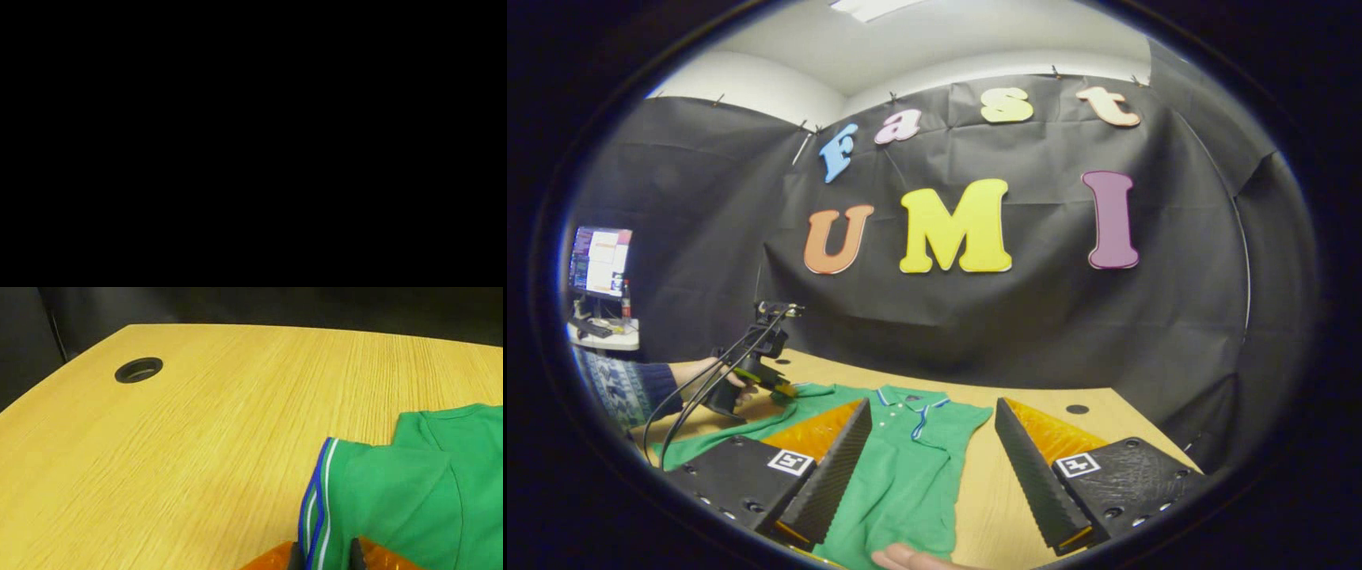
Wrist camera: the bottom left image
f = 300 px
depth of the sleeve at (372, 511): 0.147 m.
distance camera to the point at (467, 527): 0.124 m.
additional distance the point at (83, 325) beyond the point at (437, 515): 0.408 m.
